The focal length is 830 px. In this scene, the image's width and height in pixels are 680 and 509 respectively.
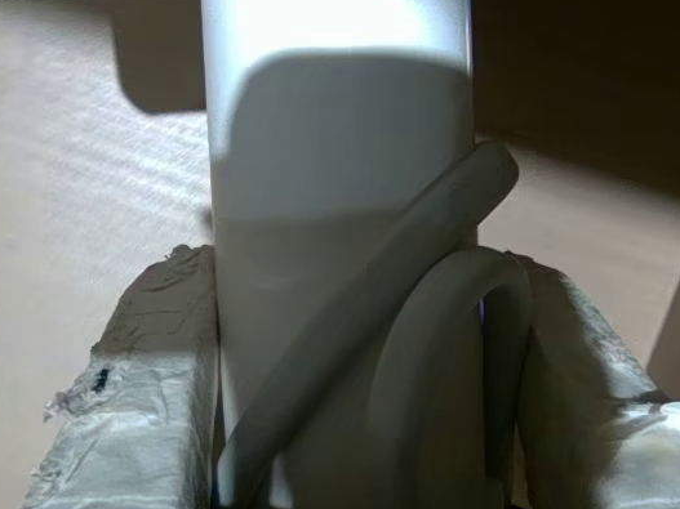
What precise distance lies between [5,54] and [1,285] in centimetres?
5.5

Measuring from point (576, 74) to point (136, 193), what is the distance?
112mm

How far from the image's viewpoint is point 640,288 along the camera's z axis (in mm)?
216

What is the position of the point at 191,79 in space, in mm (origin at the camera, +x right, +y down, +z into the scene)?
(-36, -42, 205)

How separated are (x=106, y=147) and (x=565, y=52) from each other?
115mm

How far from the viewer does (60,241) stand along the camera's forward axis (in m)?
0.20

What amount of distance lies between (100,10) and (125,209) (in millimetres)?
47

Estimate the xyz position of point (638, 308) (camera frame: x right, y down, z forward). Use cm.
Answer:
(7.6, 1.4, 21.7)

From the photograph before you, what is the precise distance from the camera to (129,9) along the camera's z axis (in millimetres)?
201

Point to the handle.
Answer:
[337,184]

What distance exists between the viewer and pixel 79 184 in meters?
0.20

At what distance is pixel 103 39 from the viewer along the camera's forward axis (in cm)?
20.1

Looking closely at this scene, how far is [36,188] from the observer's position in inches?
7.93

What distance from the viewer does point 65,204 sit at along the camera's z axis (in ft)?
0.66

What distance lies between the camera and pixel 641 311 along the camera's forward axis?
8.53 inches
